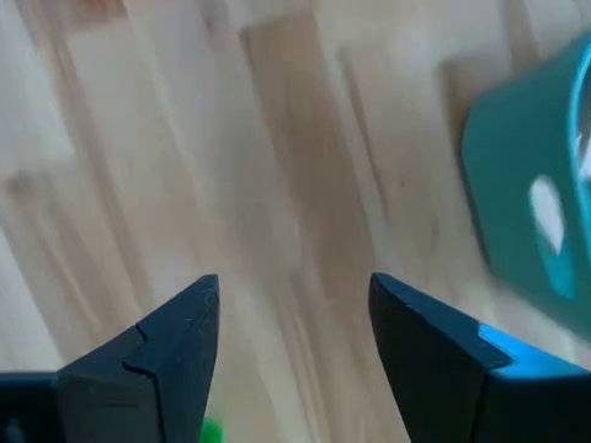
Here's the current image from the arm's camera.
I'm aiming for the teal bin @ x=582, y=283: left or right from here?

Right.

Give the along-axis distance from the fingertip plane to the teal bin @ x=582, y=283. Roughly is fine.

33 mm.

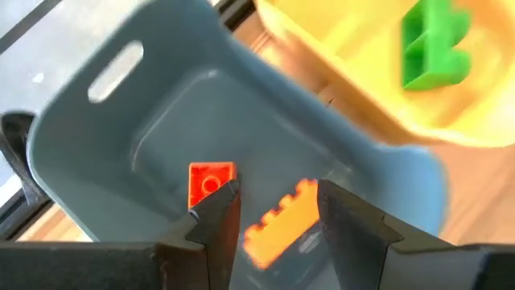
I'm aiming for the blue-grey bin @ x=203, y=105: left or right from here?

Left.

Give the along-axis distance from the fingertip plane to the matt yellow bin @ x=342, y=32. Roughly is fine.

147 mm.

